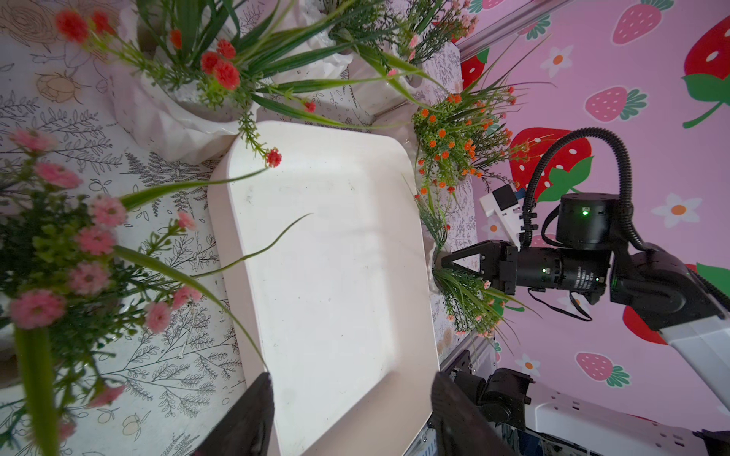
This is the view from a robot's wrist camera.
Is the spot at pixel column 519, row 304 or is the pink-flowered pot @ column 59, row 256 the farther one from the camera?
the spot at pixel column 519, row 304
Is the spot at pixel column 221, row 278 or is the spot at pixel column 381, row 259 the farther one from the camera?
the spot at pixel column 381, row 259
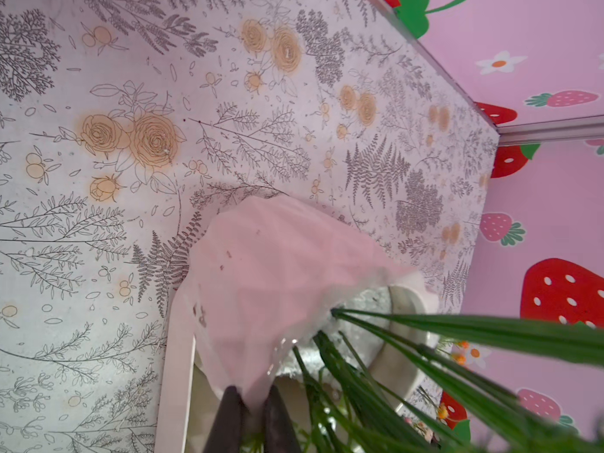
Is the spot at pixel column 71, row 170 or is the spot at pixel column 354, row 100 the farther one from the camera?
the spot at pixel column 354, row 100
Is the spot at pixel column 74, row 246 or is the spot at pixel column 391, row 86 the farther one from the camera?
the spot at pixel column 391, row 86
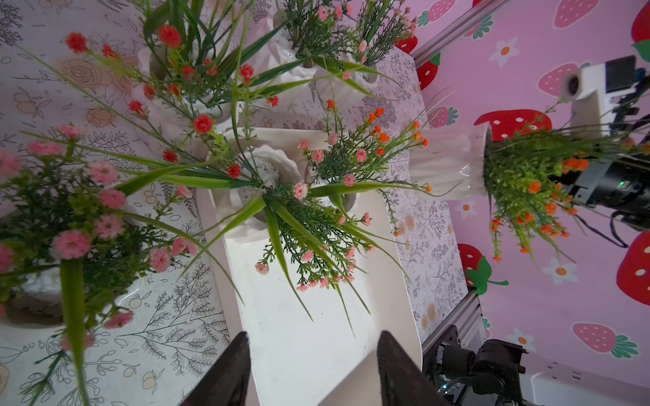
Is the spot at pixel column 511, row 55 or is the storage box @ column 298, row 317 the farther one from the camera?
the spot at pixel column 511, row 55
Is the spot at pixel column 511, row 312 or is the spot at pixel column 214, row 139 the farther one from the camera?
the spot at pixel column 511, row 312
